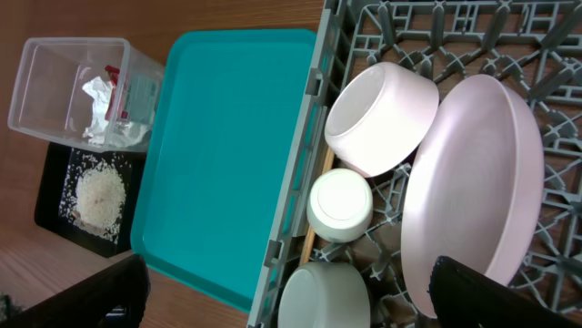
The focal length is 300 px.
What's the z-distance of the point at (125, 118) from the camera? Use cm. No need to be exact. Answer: 47cm.
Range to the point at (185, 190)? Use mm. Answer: 498mm.
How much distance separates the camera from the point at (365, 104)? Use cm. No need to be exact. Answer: 26cm.
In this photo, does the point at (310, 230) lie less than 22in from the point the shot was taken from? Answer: Yep.
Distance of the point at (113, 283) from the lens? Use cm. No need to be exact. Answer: 8cm.
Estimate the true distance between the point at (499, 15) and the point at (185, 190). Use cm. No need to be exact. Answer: 47cm.
